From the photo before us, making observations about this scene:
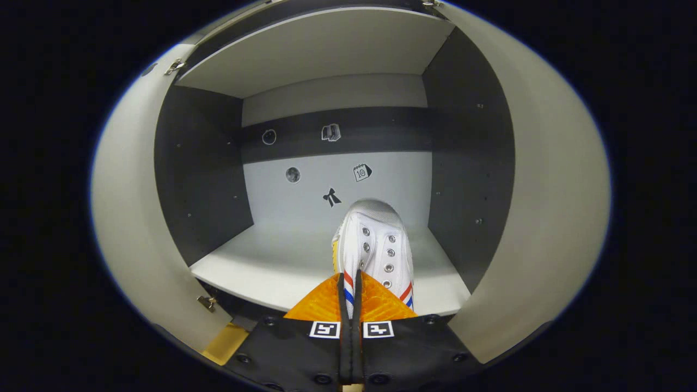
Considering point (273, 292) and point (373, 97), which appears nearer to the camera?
point (273, 292)

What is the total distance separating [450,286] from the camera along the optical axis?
19.3cm

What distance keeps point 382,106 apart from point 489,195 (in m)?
0.30

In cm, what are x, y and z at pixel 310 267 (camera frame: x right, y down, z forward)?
(-6.9, 13.2, 27.6)

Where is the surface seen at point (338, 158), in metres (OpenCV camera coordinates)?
(-0.025, -0.105, 0.377)

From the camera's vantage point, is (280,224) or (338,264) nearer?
(338,264)

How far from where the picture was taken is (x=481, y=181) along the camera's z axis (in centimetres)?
16.6

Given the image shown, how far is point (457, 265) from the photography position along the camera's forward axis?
223 mm

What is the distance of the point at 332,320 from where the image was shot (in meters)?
0.07

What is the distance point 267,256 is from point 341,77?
478 millimetres

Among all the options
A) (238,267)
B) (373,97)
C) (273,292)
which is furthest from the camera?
(373,97)

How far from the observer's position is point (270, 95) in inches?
13.29

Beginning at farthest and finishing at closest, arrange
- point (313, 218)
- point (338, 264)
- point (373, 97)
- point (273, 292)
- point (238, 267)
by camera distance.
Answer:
point (313, 218), point (373, 97), point (238, 267), point (273, 292), point (338, 264)

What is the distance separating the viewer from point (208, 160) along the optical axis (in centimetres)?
28.3

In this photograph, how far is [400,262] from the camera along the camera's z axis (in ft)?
0.48

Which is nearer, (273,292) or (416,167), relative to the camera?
(273,292)

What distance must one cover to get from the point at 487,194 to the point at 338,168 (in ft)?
0.99

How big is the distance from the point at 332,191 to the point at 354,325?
35.1 cm

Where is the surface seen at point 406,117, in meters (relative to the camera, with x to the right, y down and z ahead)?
(0.124, -0.206, 0.330)

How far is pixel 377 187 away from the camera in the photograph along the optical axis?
38.8 centimetres

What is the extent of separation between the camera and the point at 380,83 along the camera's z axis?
1.011 feet

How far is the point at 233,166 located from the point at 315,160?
0.739 ft

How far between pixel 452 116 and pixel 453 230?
0.21m
